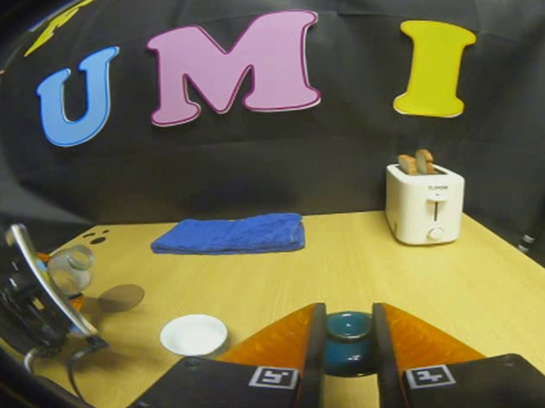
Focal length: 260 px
Determine whether the wooden table at (484, 296) or the dark teal teacup lid at (348, 343) is closer to the camera.
the dark teal teacup lid

Determine whether the folded blue towel at (230, 234) or point (332, 398) is closer to the camera.
point (332, 398)

Determine whether point (284, 325) or the white toaster at (425, 205) is closer to the camera.
point (284, 325)

Determine whether point (307, 314) or point (349, 116) is closer to the camera.
point (307, 314)

